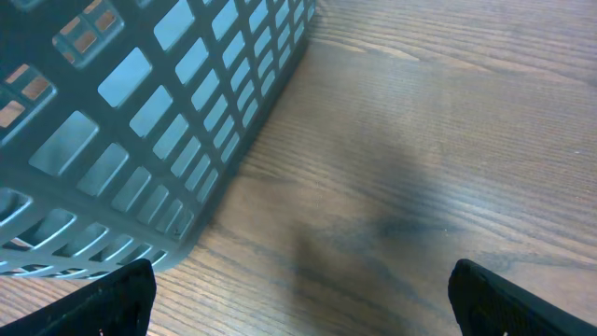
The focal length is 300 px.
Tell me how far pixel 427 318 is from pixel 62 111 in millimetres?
241

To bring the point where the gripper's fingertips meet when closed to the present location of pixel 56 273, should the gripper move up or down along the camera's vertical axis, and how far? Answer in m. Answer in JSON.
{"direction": "down", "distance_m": 0.021}

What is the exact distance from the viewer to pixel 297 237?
0.252 metres

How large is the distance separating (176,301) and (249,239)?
74 millimetres

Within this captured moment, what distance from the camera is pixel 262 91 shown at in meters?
0.266

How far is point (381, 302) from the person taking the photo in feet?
0.727

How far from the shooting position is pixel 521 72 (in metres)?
0.307

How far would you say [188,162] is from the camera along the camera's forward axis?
0.194 m

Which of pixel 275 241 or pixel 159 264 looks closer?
pixel 159 264

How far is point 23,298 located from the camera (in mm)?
255

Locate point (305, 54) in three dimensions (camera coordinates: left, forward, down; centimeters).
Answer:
(-0.5, 35.6, -13.3)

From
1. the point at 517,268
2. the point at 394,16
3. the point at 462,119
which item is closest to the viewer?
the point at 517,268

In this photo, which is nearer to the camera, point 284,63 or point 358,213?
point 358,213

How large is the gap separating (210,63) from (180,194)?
86 mm

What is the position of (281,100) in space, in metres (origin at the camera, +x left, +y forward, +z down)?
(0.021, 0.325, -0.072)

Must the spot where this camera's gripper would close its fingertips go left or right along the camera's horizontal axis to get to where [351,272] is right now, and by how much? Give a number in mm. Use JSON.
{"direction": "right", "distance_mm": 40}

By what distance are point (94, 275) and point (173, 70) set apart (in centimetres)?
13.2

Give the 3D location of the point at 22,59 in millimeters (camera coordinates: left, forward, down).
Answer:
(83, 89, -32)

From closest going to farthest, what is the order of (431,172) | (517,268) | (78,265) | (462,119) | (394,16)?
(78,265) → (517,268) → (431,172) → (462,119) → (394,16)

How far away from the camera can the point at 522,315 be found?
0.065 meters

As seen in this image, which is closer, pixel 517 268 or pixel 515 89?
pixel 517 268

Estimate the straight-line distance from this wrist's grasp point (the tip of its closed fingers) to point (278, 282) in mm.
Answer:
153

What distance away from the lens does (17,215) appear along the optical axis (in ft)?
0.352

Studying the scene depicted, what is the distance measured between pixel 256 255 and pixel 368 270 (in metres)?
0.091

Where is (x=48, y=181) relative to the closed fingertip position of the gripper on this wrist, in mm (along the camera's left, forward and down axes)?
(93, 16, -28)

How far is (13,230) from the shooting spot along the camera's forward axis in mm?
108

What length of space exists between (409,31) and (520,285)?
11.15 inches
